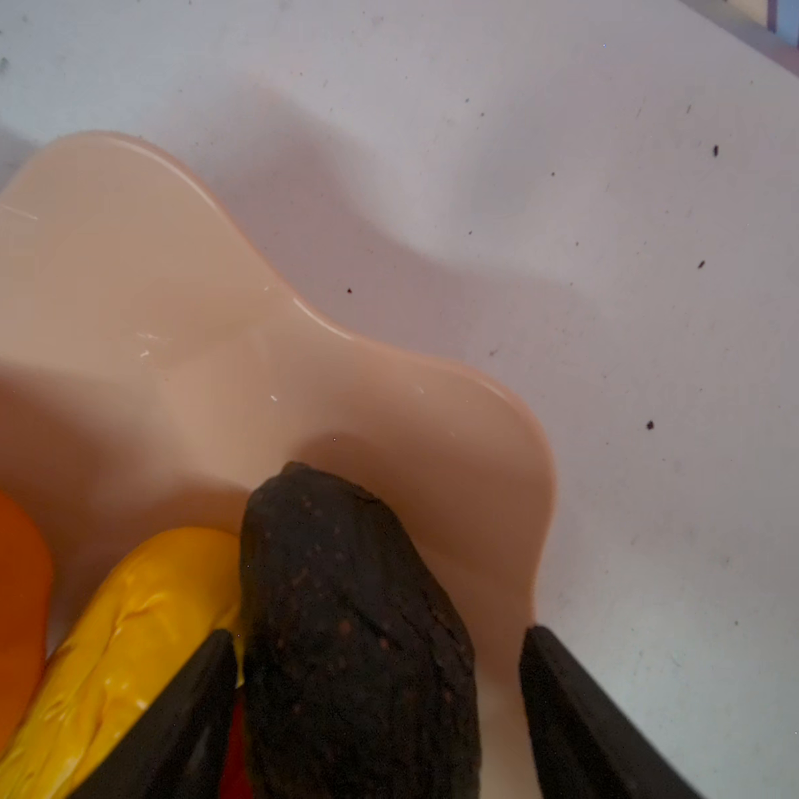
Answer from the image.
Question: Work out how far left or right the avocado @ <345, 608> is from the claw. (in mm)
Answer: 5 millimeters to the left

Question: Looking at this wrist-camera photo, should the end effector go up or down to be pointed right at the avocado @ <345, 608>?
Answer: Up

